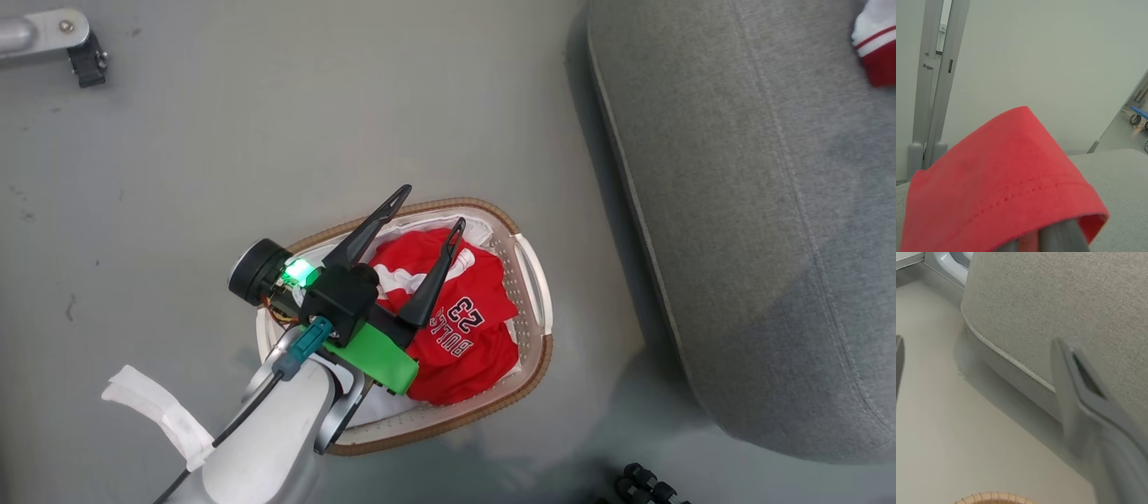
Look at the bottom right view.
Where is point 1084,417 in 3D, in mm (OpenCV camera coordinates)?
(14, 9, 92)

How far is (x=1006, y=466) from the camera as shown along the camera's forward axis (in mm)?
496

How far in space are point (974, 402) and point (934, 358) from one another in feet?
0.335

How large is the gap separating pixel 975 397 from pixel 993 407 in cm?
3.1

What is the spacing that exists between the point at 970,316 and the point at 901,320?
0.190 metres

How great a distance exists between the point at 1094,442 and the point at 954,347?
0.548 metres

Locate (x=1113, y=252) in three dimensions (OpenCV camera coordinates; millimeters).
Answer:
(89, -122, 365)

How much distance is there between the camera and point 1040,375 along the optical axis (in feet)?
1.516

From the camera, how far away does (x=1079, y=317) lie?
1.292 ft

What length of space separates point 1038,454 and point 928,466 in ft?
0.489

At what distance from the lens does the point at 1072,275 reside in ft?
1.258

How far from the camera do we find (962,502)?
0.306 metres

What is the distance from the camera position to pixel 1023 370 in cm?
47.0

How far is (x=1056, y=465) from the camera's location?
1.697 ft

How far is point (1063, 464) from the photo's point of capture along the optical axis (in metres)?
0.522

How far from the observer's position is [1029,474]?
1.628ft

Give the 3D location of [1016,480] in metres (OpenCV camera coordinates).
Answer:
(-0.008, 0.127, 0.485)
